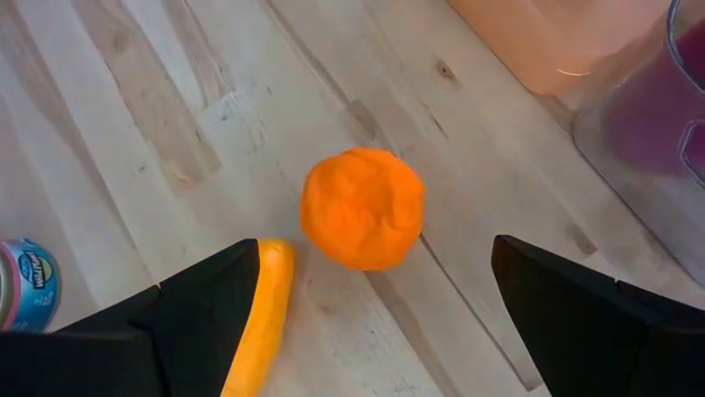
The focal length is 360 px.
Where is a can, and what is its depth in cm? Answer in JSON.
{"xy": [30, 285], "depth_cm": 24.3}
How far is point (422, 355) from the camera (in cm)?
22.5
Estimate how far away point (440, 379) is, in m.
0.222
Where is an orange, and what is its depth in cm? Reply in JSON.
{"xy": [364, 189], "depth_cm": 19.3}
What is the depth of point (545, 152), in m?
0.237
